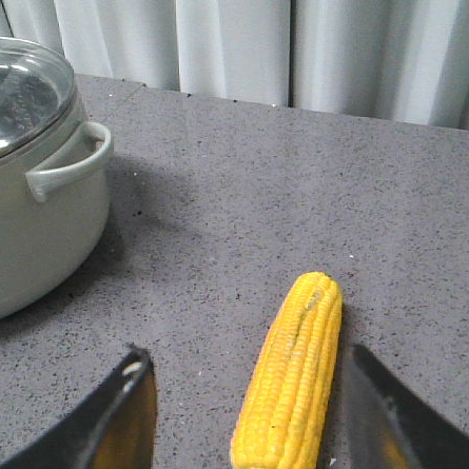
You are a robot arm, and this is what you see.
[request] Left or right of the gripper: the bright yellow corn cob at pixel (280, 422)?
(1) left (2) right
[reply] 2
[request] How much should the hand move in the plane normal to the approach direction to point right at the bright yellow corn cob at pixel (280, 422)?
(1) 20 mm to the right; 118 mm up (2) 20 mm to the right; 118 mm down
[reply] 2
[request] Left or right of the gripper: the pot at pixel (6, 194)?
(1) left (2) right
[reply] 1
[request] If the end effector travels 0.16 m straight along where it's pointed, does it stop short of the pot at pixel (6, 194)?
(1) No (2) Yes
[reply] 2
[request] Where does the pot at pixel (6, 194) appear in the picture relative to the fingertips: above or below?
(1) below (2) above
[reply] 2
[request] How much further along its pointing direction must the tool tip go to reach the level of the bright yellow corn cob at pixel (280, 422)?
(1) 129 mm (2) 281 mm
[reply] 1
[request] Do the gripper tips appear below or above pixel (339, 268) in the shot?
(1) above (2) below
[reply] 2
